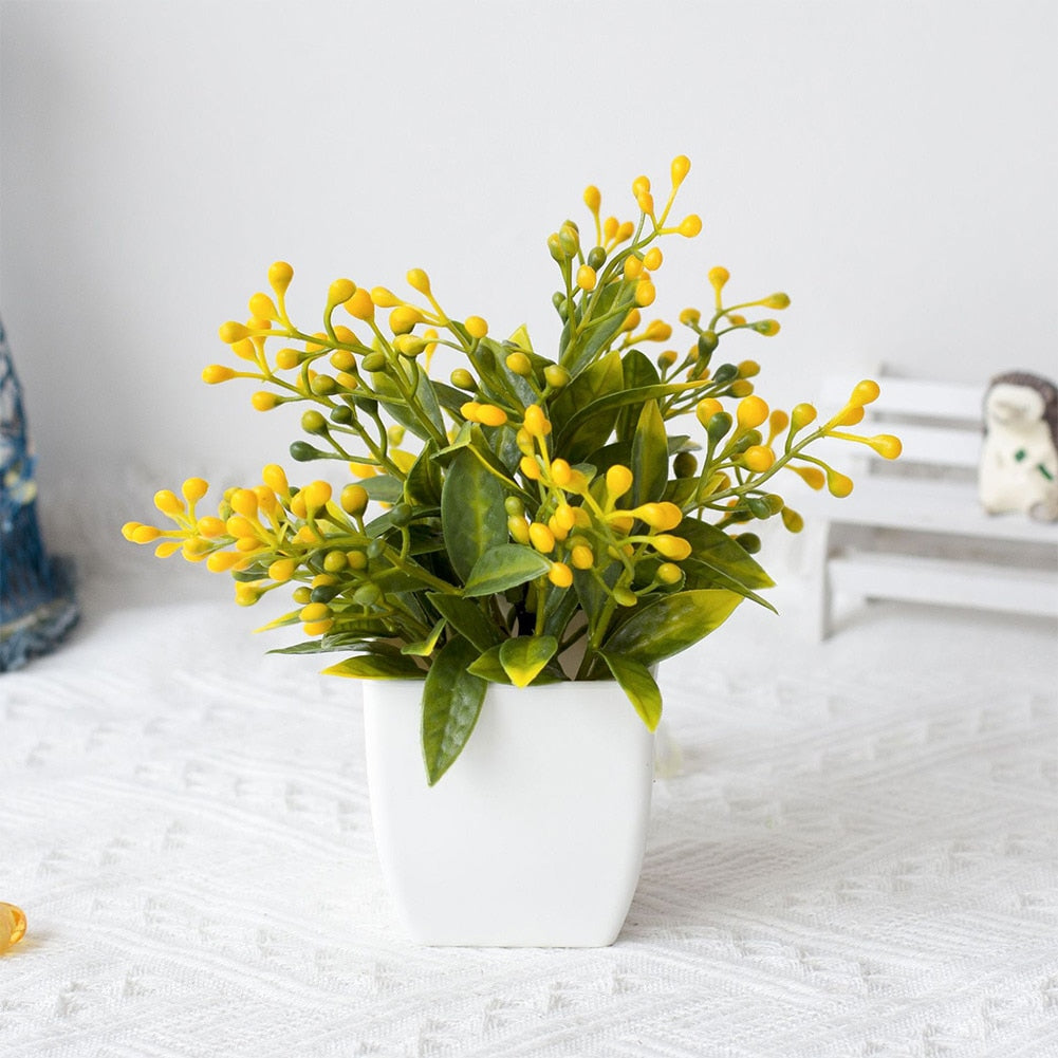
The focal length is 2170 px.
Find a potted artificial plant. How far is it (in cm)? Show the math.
Pixel: (509, 554)
Edge pixels: (462, 940), (590, 188)
Apparent size = √((590 − 462)² + (940 − 188)²) = 763 px
Physical size ≈ 19.2 cm
Distance = focal length × physical size ÷ apparent size = 2170 × 19.2 ÷ 763 = 54.6 cm
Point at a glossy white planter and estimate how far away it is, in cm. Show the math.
Pixel: (512, 816)
Edge pixels: (372, 816), (648, 814)
Apparent size = √((648 − 372)² + (816 − 814)²) = 276 px
Physical size ≈ 7.0 cm
Distance = focal length × physical size ÷ apparent size = 2170 × 7.0 ÷ 276 = 55.0 cm
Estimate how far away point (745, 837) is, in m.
0.639
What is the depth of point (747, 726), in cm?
73.2
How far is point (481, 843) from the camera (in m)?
0.551
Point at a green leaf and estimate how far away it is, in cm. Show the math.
Pixel: (607, 412)
Edge pixels: (556, 445), (702, 379)
Apparent size = √((702 − 556)² + (445 − 379)²) = 160 px
Physical size ≈ 4.1 cm
Distance = focal length × physical size ÷ apparent size = 2170 × 4.1 ÷ 160 = 55.6 cm
